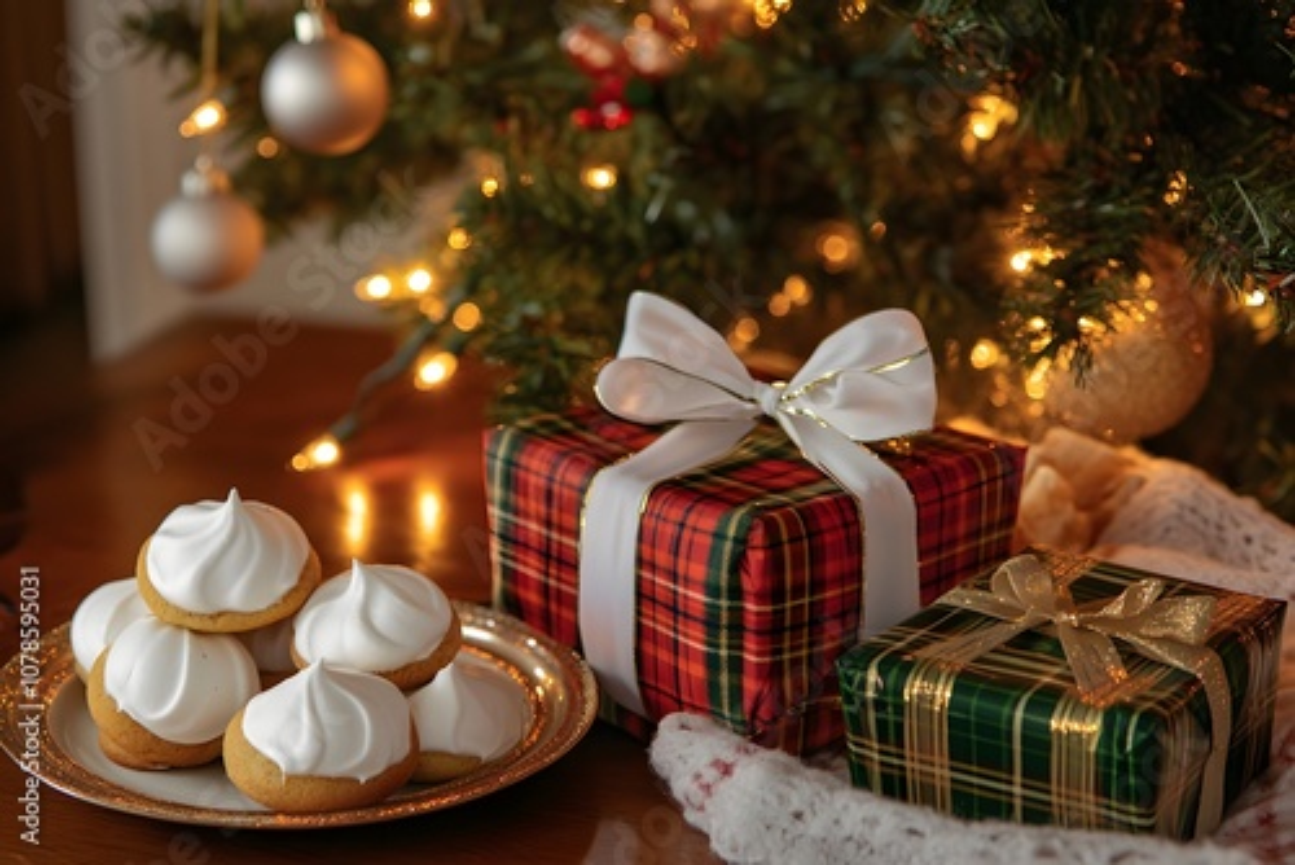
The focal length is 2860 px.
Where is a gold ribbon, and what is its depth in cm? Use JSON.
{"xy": [1096, 646], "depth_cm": 89.6}
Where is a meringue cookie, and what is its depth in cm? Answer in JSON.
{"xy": [322, 741], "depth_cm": 88.2}
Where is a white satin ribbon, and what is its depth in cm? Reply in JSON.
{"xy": [718, 418], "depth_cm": 100.8}
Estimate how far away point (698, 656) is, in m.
0.950
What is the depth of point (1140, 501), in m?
1.124
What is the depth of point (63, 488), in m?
1.261
